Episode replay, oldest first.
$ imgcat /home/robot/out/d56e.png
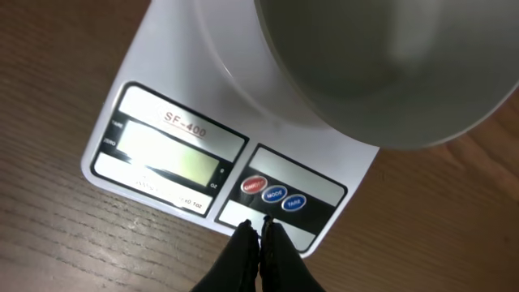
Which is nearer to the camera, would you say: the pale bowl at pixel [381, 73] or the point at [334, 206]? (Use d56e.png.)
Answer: pale bowl at pixel [381, 73]
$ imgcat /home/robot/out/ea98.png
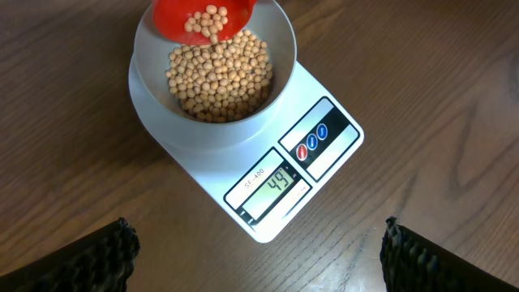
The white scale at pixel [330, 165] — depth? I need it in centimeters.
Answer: 26
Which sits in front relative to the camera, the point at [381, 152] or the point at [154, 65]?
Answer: point at [154, 65]
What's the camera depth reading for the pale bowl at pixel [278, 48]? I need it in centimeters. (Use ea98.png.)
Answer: 22
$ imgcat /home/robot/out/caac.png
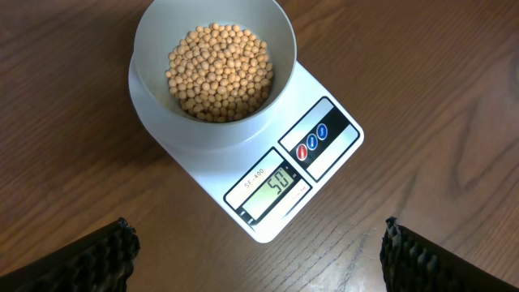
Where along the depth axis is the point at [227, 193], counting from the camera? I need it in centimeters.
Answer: 24
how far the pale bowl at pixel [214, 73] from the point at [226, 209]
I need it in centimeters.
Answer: 12
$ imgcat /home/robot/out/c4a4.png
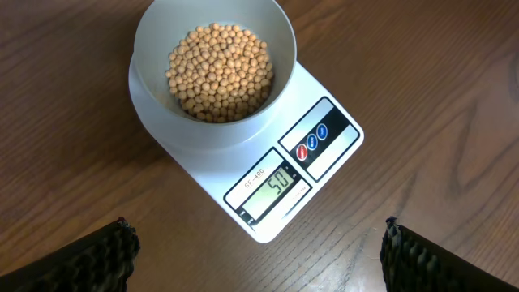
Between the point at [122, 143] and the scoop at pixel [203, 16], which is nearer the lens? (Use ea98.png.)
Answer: scoop at pixel [203, 16]
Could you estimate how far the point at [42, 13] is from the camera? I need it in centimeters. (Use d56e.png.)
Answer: 13
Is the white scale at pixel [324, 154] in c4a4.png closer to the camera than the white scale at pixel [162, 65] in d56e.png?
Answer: nope
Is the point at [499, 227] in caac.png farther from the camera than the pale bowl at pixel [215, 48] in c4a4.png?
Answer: yep
